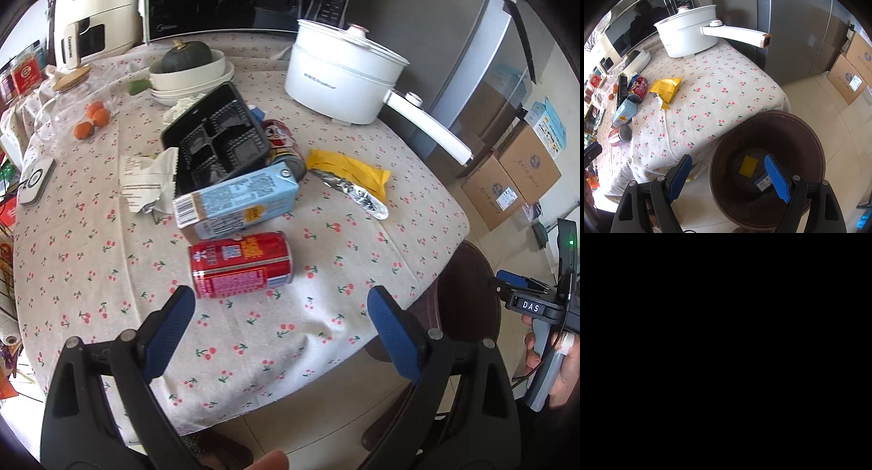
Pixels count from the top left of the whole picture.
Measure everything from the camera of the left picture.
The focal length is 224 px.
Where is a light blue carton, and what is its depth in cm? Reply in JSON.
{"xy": [235, 201], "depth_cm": 19.5}
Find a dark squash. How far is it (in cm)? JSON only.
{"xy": [187, 57], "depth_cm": 27.9}
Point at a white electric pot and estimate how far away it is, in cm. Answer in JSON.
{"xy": [340, 86], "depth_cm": 31.9}
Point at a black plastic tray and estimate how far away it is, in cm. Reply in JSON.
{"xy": [217, 139], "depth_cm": 22.8}
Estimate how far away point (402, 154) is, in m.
0.392
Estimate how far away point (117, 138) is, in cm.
27.6
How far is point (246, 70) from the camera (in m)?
0.449
